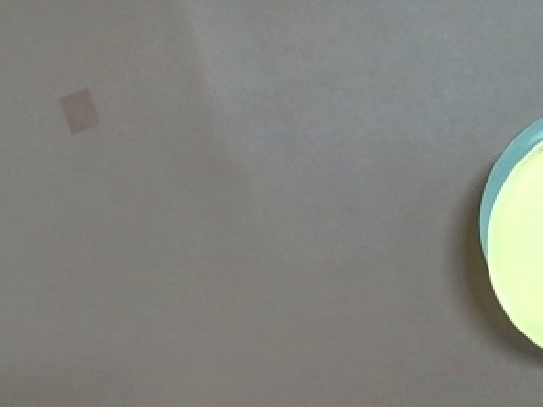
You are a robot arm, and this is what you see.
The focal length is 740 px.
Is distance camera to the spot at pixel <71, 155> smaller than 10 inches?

No.

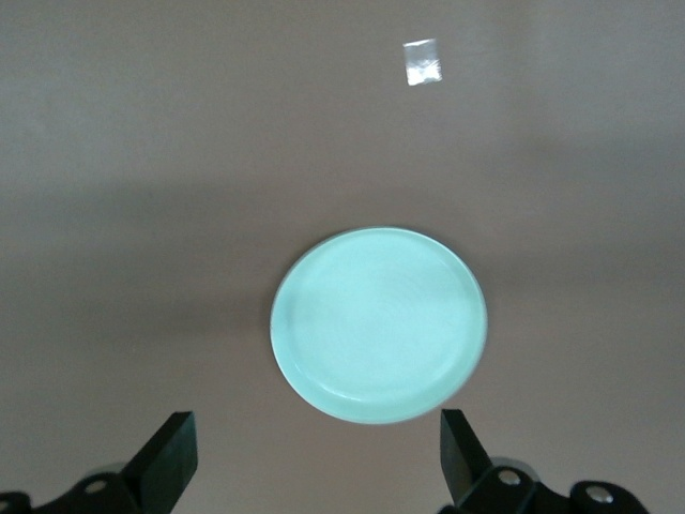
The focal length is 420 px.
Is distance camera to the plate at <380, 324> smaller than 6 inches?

No.

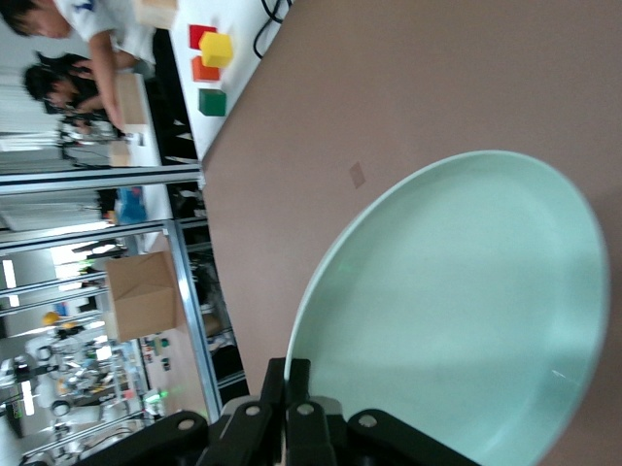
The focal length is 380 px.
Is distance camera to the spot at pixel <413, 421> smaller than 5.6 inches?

No.

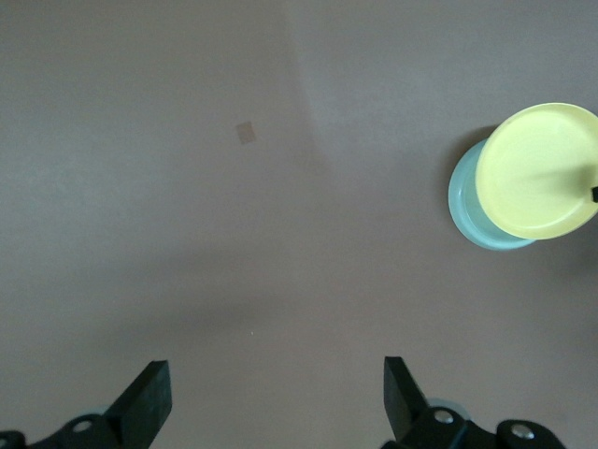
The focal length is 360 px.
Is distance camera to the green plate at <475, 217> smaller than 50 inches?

Yes.

